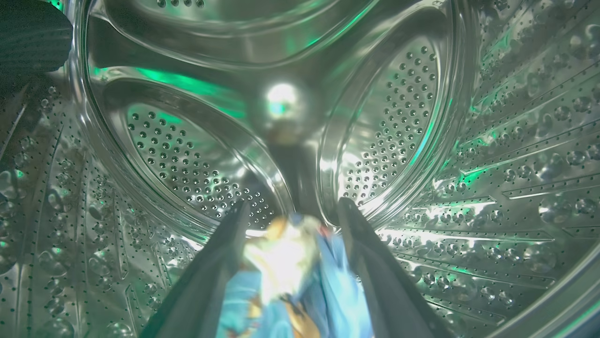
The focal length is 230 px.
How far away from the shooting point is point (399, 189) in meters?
0.372

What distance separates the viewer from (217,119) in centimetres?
32.0

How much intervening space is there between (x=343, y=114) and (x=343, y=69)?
60 millimetres

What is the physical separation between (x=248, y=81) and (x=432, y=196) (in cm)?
30.6

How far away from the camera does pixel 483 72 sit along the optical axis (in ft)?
0.906

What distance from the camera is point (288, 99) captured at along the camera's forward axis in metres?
0.316

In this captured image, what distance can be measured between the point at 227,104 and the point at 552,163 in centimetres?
37.1

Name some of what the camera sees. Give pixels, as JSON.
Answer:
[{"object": "clothes", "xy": [337, 282]}, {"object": "steel drum", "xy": [398, 118]}]

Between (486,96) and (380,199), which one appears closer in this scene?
(486,96)

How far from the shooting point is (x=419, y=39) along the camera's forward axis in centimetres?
29.8

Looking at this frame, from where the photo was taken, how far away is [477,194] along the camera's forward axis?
277 mm

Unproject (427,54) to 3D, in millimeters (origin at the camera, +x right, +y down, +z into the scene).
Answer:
(169, -169, 300)

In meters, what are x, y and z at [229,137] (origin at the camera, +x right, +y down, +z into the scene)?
(-0.105, -0.063, 0.333)

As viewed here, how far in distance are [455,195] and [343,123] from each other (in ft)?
0.590

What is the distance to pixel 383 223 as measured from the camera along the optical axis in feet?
1.229

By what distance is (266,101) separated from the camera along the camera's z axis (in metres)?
0.315
